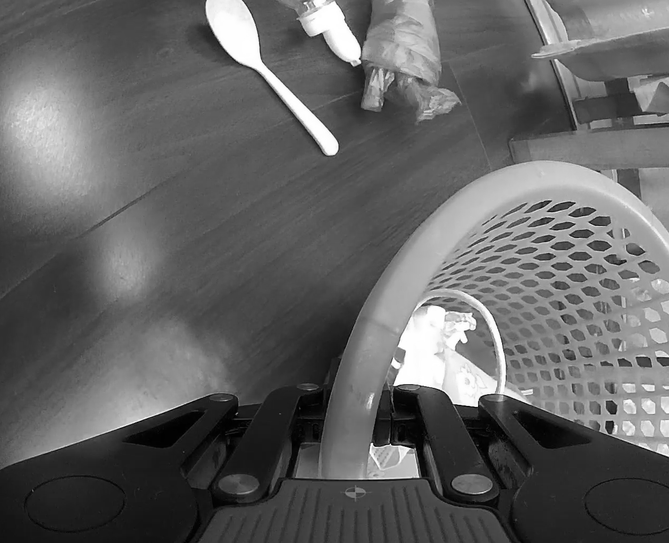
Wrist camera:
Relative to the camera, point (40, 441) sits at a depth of 0.171 m.
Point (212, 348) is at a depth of 0.241 m.
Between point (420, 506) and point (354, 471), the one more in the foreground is point (420, 506).
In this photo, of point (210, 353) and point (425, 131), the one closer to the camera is point (210, 353).
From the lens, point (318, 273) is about 0.290 m away.
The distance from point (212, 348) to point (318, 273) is 0.093 m.
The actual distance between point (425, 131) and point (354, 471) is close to 0.341 m.
